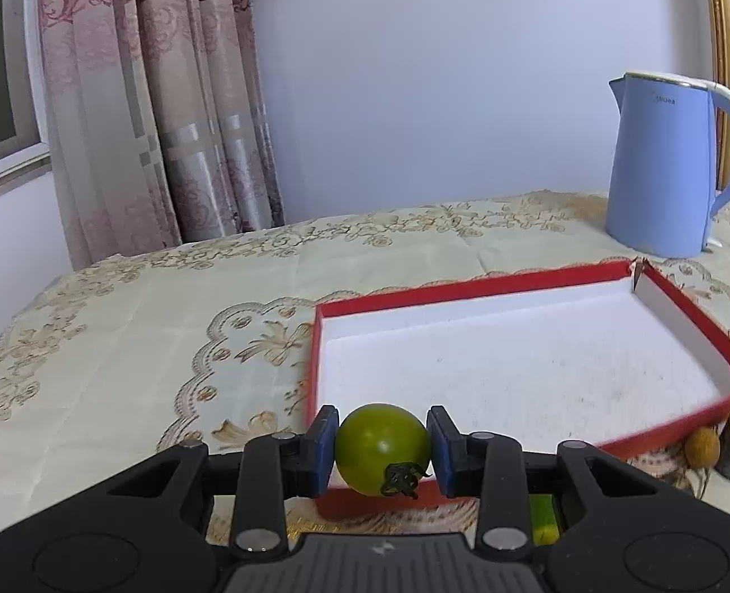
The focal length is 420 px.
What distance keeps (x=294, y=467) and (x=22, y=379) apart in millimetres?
472

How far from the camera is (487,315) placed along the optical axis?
36.8 cm

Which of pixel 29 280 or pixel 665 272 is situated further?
pixel 29 280

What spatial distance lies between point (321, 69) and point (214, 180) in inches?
20.66

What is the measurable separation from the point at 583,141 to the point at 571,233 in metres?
0.747

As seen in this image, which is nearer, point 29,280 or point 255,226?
point 29,280

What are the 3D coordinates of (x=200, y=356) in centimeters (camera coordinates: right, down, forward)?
(-15.5, 5.5, 37.4)

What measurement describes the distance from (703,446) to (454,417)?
0.172 m

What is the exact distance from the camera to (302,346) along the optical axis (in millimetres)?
370

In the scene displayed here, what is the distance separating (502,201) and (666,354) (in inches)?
16.62

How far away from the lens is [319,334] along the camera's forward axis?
341 millimetres

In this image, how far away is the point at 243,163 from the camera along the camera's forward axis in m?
1.073

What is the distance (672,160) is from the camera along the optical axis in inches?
15.52

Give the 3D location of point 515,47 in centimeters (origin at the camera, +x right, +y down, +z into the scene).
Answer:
(41.1, -70.3, 97.7)

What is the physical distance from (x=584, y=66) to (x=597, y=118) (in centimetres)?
16.0

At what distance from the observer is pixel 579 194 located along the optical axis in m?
0.649

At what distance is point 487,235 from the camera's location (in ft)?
1.750

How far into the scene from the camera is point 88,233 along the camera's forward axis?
2.533 ft

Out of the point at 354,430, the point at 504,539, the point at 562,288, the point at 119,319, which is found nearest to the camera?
the point at 504,539

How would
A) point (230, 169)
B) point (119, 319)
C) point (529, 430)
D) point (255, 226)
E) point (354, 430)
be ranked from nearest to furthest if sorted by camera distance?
point (354, 430)
point (529, 430)
point (119, 319)
point (230, 169)
point (255, 226)

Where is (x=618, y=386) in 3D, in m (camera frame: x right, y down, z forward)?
(0.190, 0.066, 0.269)

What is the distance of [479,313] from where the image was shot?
368 millimetres
